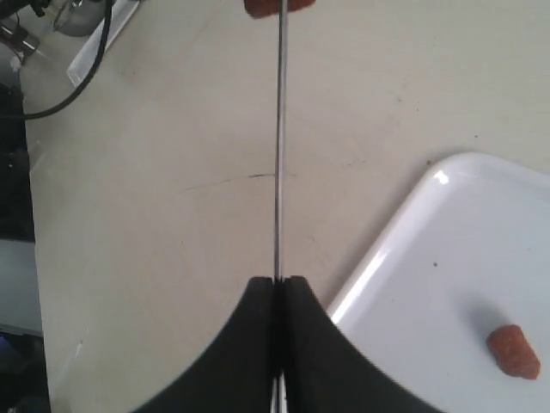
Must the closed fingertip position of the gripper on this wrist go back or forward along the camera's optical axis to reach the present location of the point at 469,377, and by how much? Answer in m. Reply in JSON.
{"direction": "forward", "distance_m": 0.105}

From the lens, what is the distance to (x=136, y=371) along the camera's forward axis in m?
0.40

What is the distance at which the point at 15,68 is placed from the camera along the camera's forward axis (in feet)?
5.16

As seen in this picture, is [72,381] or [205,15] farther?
[205,15]

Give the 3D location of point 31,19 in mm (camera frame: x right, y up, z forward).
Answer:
(-906, 639, 1600)

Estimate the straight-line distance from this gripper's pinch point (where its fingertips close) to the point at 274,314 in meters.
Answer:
0.02

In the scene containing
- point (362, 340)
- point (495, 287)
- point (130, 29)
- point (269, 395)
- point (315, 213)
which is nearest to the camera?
point (269, 395)

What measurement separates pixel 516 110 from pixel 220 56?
40.5cm

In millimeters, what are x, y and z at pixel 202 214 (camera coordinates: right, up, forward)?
(-74, -26, 443)

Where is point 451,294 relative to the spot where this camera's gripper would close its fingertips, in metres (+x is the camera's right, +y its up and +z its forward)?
(0.103, -0.027, 0.129)

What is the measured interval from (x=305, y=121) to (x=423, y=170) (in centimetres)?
14.0

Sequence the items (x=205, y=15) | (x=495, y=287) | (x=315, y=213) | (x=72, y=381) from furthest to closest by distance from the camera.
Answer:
(x=205, y=15) → (x=72, y=381) → (x=315, y=213) → (x=495, y=287)

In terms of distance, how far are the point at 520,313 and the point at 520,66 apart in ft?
0.55

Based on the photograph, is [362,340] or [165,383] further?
[165,383]

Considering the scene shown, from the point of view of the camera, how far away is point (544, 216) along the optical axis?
238 mm

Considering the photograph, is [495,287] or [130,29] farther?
[130,29]

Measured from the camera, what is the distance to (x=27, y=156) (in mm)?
953

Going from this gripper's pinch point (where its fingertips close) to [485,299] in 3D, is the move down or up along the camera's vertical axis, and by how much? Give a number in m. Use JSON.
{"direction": "down", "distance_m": 0.027}

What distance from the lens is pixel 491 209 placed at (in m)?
0.26

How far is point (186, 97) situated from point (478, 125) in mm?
408

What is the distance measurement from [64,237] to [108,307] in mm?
215

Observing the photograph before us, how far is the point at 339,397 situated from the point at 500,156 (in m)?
0.25

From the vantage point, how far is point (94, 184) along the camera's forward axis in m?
0.65

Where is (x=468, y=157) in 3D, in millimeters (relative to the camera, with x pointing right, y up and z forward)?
(127, 22, 277)

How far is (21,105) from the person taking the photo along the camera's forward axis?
1261 millimetres

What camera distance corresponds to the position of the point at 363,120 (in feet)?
1.18

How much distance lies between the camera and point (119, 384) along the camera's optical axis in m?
0.40
